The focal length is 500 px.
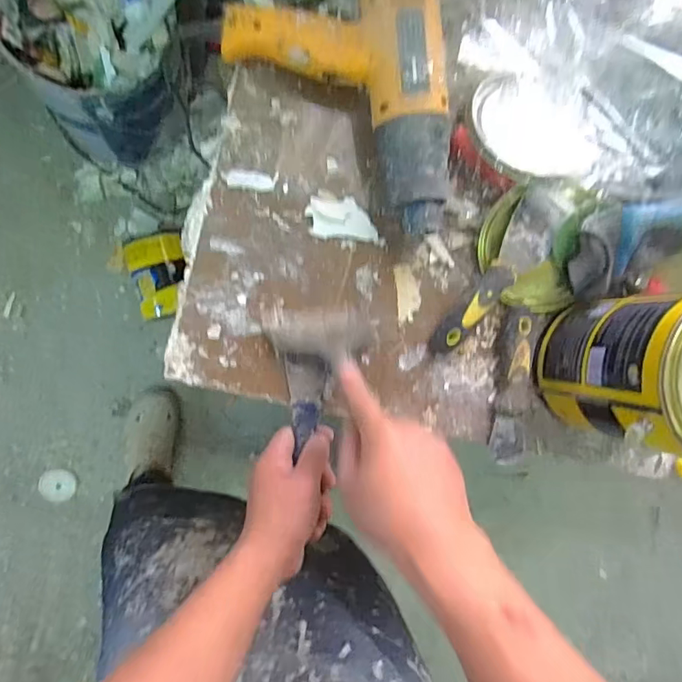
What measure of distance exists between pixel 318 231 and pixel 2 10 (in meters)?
0.649

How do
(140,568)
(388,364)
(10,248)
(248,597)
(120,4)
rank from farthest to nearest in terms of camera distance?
(10,248), (120,4), (140,568), (388,364), (248,597)

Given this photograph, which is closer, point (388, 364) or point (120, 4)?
point (388, 364)

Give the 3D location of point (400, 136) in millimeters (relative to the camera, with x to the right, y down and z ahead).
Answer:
(52, -181, 440)

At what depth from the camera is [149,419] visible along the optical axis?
1091 mm

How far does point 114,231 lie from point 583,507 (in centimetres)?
144.9

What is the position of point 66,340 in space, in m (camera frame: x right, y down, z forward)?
(-0.613, -0.002, 1.110)

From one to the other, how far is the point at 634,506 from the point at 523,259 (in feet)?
4.220

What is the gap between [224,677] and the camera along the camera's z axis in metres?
0.342

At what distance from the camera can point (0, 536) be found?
3.618ft

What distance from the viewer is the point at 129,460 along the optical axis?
1.124 m

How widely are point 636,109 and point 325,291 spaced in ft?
1.153

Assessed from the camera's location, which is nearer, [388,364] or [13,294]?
[388,364]

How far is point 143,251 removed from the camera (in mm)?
1027

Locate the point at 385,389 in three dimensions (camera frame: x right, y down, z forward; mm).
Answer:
(46, 50, 507)

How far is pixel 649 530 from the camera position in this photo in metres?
1.437

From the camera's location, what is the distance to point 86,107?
804 millimetres

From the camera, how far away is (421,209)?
0.456 m

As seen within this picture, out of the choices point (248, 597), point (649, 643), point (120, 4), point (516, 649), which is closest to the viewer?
point (516, 649)

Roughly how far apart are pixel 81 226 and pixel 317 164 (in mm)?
821

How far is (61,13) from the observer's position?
2.519ft

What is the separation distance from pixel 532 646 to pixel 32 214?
1.196 meters
